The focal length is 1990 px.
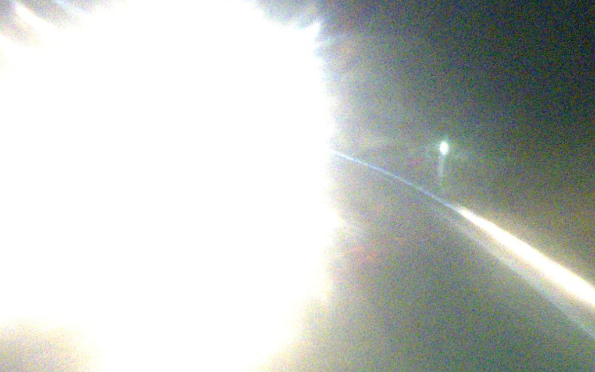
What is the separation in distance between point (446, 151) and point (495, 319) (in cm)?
3026

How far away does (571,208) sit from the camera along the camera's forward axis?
30.2m

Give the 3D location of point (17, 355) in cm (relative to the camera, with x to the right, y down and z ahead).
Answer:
(-171, 103, 1225)

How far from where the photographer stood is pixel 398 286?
59.4 feet

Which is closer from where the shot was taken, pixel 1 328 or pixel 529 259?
pixel 1 328

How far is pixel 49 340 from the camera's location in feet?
43.5

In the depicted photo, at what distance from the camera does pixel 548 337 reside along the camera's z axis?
1390 cm

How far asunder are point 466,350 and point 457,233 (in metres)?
12.8

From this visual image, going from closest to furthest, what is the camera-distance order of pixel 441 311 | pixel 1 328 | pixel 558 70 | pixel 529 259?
pixel 1 328 → pixel 441 311 → pixel 529 259 → pixel 558 70

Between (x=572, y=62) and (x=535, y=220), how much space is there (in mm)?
24190

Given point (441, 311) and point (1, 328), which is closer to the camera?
point (1, 328)

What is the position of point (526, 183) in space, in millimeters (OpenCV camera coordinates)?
(4385, -56, 38025)

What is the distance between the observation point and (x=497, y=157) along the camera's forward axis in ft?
149

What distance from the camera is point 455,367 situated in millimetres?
12410

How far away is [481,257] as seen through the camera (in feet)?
69.7

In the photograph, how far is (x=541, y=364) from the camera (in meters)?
12.6

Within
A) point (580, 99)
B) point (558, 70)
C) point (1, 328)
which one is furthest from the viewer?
point (558, 70)

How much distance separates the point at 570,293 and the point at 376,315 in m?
2.66

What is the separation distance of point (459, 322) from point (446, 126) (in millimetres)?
30443

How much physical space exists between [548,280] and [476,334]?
182 inches

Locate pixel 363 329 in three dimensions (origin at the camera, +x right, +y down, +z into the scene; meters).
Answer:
(0.48, 1.04, 14.53)

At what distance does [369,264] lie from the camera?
19529 millimetres
